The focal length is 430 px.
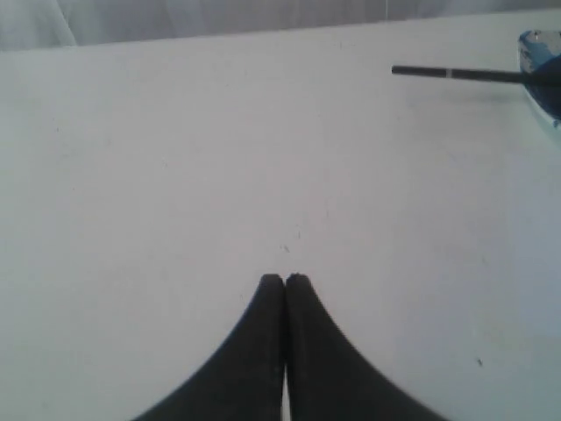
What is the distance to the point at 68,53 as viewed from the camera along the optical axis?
0.74 metres

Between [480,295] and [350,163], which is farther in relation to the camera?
[350,163]

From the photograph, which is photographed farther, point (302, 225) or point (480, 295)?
point (302, 225)

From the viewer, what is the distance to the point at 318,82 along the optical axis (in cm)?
54.6

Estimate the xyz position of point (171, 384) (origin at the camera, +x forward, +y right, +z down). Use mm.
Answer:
(266, -66, 118)

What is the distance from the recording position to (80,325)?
307mm

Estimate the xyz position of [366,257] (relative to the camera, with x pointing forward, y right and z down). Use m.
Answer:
(0.320, 0.065, 0.049)

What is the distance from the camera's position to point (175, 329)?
29.4cm

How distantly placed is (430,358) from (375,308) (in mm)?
44

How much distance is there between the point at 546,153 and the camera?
1.262ft

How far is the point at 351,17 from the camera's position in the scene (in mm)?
694

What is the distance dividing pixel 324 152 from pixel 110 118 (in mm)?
283

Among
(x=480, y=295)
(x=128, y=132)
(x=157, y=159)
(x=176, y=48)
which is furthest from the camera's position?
(x=176, y=48)

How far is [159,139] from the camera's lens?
1.603 feet

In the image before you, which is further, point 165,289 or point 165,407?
point 165,289

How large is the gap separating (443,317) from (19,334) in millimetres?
290

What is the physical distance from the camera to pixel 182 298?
1.027 ft

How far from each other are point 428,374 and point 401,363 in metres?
0.01

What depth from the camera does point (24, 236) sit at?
387mm

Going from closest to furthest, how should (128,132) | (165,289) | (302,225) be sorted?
(165,289) → (302,225) → (128,132)

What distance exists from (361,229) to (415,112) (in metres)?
0.19

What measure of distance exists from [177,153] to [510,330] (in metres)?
0.34

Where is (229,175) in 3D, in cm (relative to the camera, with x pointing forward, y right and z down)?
(41.9, -4.9, -1.5)
